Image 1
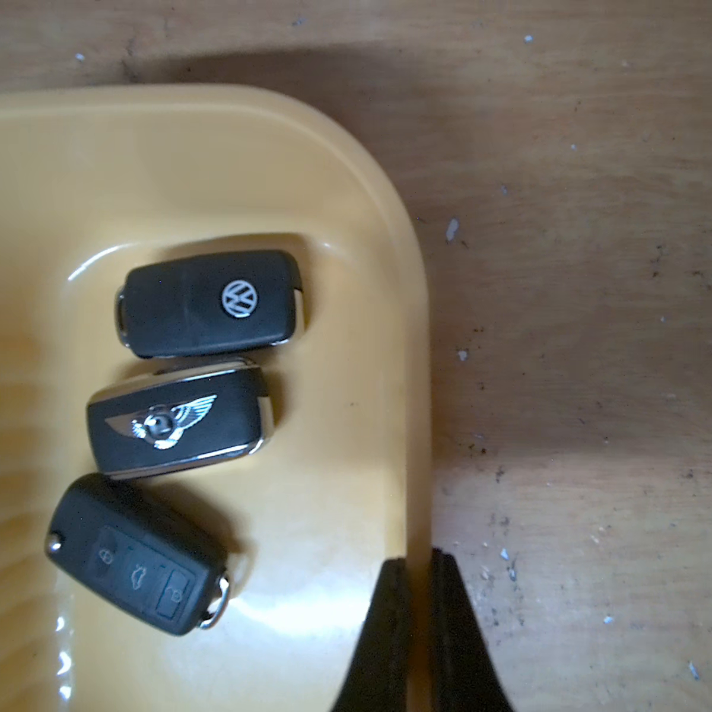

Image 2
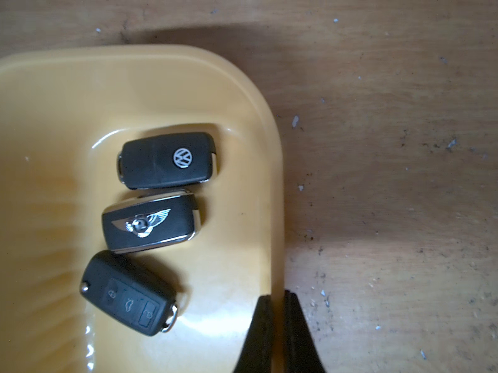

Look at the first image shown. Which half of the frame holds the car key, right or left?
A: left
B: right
A: left
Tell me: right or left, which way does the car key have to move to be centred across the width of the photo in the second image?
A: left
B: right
B: right
